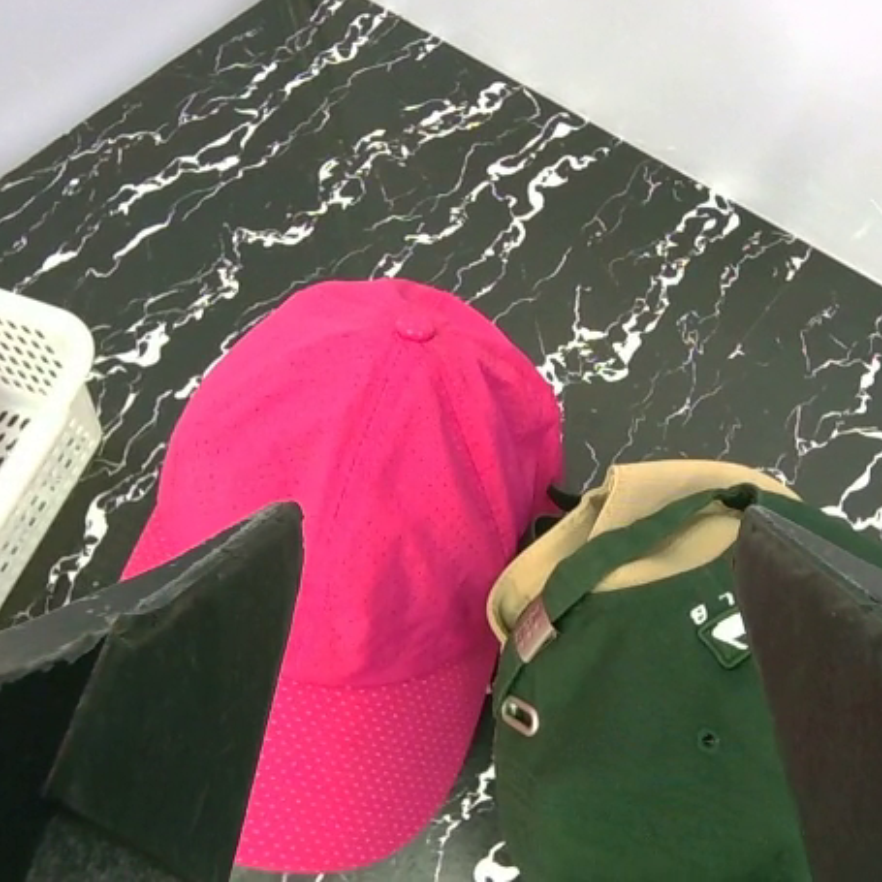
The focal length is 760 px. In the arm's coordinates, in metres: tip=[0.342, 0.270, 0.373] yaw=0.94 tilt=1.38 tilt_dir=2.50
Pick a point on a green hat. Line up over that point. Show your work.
Green hat: at (638, 770)
Spot straight below the gripper: (509, 677)
Error right in the picture ≈ 0.041 m
Error up in the picture ≈ -0.036 m
Picture right, in the arm's axes = (cos(yaw), sin(yaw)) = (cos(0.94), sin(0.94)) = (0.590, 0.808)
Picture up, in the arm's axes = (-sin(yaw), cos(yaw)) = (-0.808, 0.590)
Move = error right × picture right + error up × picture up = 0.041 × (0.590, 0.808) + (-0.036) × (-0.808, 0.590) = (0.053, 0.012) m
New position = tip + move = (0.342, 0.270) + (0.053, 0.012) = (0.395, 0.282) m
Distance to move = √(0.053² + 0.012²) = 0.054 m
Lined up before the move (within 0.02 m)? 0.054 ≥ 0.02, so no
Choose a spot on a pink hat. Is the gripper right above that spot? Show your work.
Pink hat: at (377, 406)
Spot straight below the gripper: (509, 677)
Error right in the picture ≈ -0.049 m
Error up in the picture ≈ 0.087 m
Picture right, in the arm's axes = (cos(yaw), sin(yaw)) = (cos(0.94), sin(0.94)) = (0.590, 0.808)
Picture up, in the arm's axes = (-sin(yaw), cos(yaw)) = (-0.808, 0.590)
Move = error right × picture right + error up × picture up = -0.049 × (0.590, 0.808) + 0.087 × (-0.808, 0.590) = (-0.099, 0.012) m
New position = tip + move = (0.342, 0.270) + (-0.099, 0.012) = (0.243, 0.282) m
Distance to move = √((-0.099)² + 0.012²) = 0.100 m
Lined up (within 0.02 m)? 0.100 ≥ 0.02, so no
